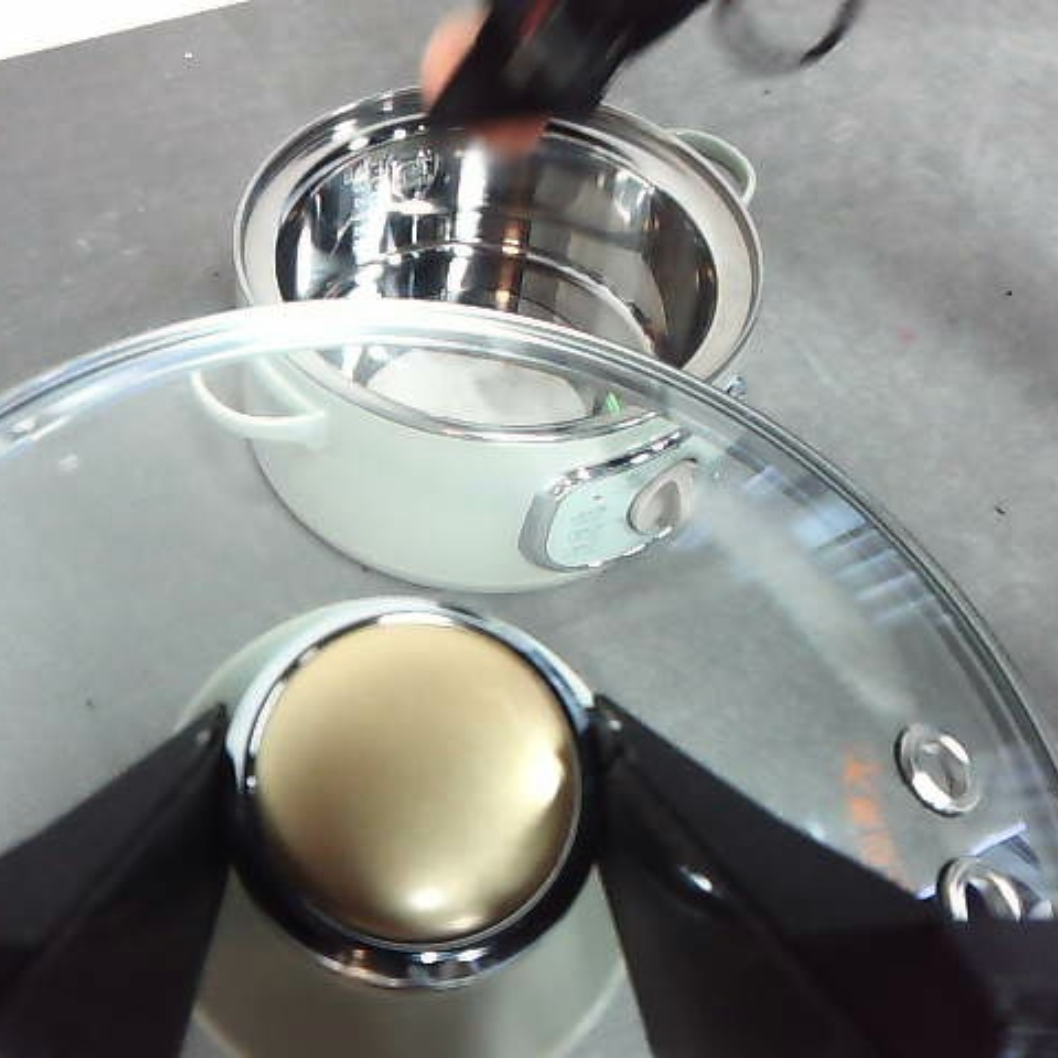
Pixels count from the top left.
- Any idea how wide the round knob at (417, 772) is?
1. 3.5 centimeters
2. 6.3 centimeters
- 1.
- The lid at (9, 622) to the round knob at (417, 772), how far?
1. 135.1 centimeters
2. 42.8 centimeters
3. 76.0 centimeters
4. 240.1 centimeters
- 2.
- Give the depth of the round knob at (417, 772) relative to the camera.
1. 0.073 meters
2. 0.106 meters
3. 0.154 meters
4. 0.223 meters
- 2.
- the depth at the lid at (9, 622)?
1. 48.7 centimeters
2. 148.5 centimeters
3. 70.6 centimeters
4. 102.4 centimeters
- 1.
